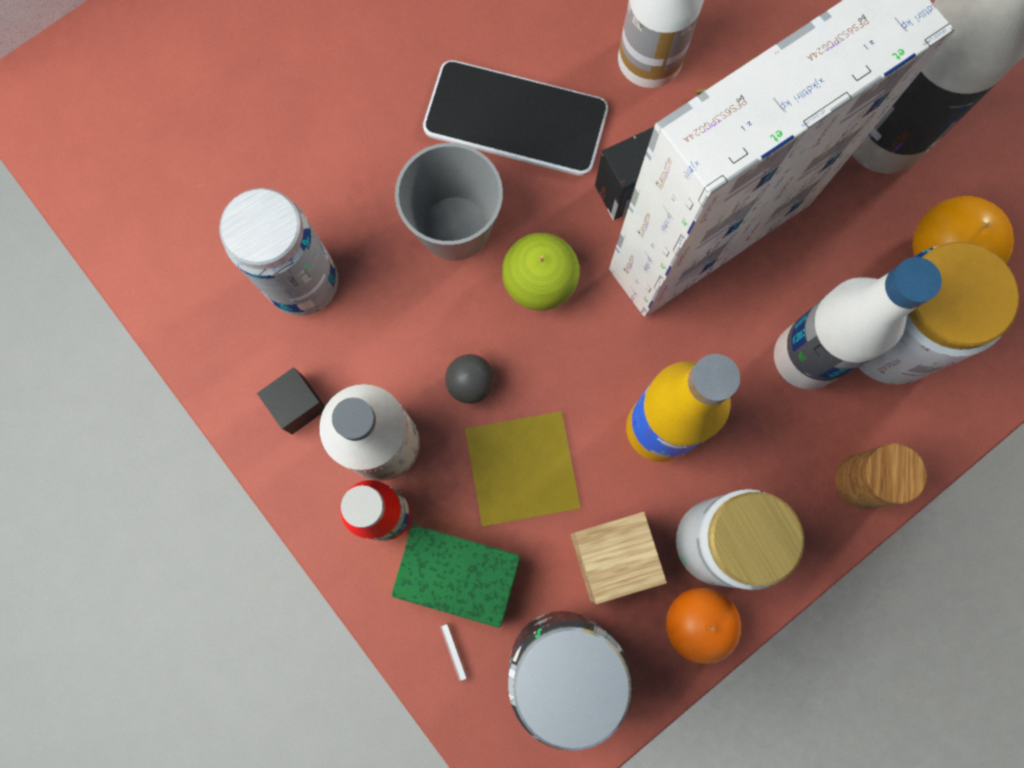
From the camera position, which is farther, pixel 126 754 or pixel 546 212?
pixel 126 754

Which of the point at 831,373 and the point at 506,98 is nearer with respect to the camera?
the point at 831,373

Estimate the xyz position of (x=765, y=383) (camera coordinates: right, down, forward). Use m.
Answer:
(0.223, 0.000, 0.822)

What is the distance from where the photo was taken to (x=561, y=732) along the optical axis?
0.629 metres

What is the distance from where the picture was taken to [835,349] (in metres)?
0.697

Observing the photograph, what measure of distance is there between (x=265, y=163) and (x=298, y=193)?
0.142 ft

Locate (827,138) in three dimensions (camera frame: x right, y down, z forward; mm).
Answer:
(211, -164, 622)

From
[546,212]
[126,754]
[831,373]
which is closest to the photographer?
[831,373]

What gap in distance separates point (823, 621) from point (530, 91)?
40.27 inches

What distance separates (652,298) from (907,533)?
3.148 feet

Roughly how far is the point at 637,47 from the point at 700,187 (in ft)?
1.039

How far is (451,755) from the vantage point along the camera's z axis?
2.512 ft

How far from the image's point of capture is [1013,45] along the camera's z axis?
0.659 meters

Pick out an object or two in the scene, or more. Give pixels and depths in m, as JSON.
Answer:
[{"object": "phone", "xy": [516, 117], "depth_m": 0.860}, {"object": "jar", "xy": [741, 540], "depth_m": 0.662}]

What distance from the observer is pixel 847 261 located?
84.2 cm

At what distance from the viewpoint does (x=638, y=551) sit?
2.422ft

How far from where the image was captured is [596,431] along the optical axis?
81.4 centimetres

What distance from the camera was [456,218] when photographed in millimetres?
847
